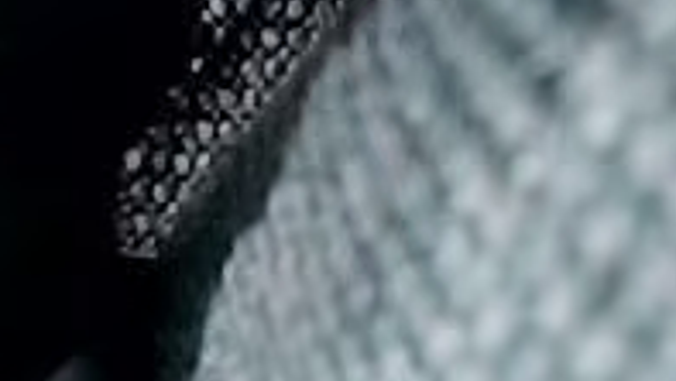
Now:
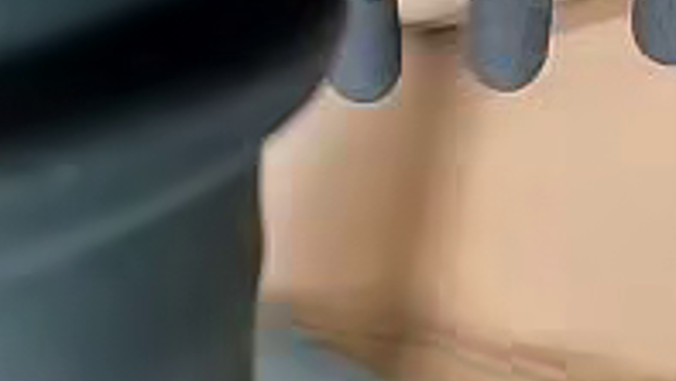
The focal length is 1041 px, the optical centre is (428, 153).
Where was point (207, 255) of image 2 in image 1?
on the gripper
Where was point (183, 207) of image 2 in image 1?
on the gripper
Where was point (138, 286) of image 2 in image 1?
on the gripper
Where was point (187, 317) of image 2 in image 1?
on the gripper
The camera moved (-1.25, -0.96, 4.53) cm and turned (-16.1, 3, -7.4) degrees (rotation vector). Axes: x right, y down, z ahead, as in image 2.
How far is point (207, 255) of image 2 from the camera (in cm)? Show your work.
In image 1: it moves with the camera, so can't triangulate
Depth by eye ≈ 6.5 cm
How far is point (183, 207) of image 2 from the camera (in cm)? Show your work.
In image 1: it moves with the camera, so can't triangulate
Depth by eye ≈ 6.2 cm
